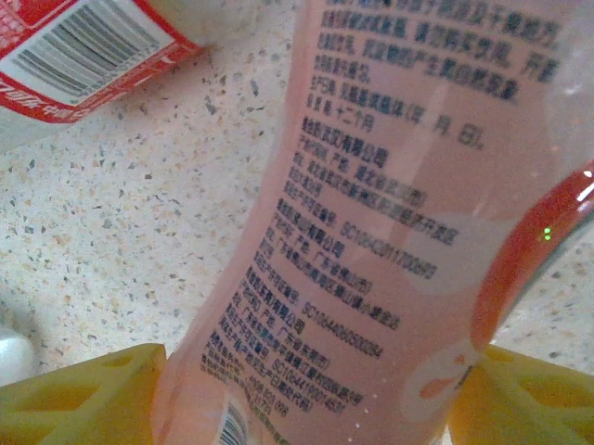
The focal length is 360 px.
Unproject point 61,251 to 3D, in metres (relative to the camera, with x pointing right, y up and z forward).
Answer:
(-0.097, -0.010, 0.147)

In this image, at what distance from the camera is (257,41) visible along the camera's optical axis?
10.9cm

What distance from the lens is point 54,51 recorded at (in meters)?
0.08

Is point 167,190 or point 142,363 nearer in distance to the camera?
point 142,363

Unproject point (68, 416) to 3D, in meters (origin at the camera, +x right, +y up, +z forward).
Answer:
(-0.038, -0.031, 0.059)

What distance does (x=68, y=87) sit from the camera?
0.09 meters

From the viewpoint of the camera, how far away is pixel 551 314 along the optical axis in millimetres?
105

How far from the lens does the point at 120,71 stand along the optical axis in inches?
3.42

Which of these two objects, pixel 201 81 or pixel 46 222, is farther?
pixel 46 222

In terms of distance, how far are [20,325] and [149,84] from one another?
0.13m

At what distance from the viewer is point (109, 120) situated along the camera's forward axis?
0.13 m

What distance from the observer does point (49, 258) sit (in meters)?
0.15

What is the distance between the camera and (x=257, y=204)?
11.7 centimetres

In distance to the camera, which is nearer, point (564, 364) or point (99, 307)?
point (564, 364)

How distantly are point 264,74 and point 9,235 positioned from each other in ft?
0.43

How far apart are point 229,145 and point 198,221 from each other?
0.03 m

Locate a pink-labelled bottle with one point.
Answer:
[371, 232]

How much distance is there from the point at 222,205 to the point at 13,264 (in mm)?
106
